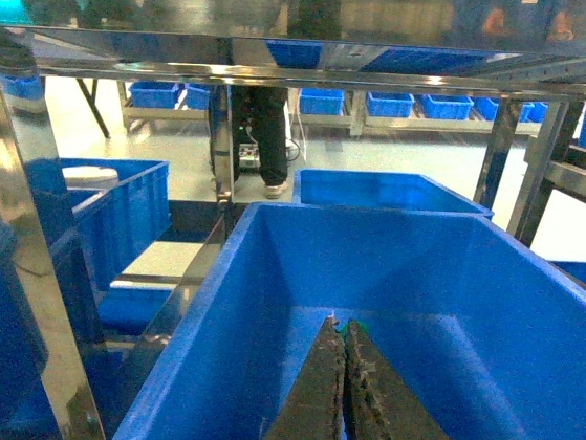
(1) Is point (223, 303) less than 20 cm away from where the picture was taken?
Solution: No.
(2) Need the farther of point (234, 422) and point (51, 293) from the camera. Answer in a sentence.
Solution: My answer is point (234, 422).
(3) Range to point (215, 323)? Tell me briefly.
Solution: Maybe 35.4 cm.
(4) In this picture, how far from the camera is point (326, 360)? Tell me briefly.
Solution: Close to 8.0 cm.
(5) From this vantage point, how far off is point (402, 188)? Tell me briefly.
Solution: Looks like 107.6 cm.
(6) Give the depth of point (368, 432) relative to the camera. Answer in a sentence.
Solution: The depth is 7.4 cm.
(7) In three-dimensional space, how far apart are point (51, 293) and point (223, 303)? Tell me briefly.
Solution: Somewhere around 14.5 cm.
(8) How far is point (326, 360) away from point (234, 422)? Tell me briefly.
Solution: Straight line: 41.3 cm.
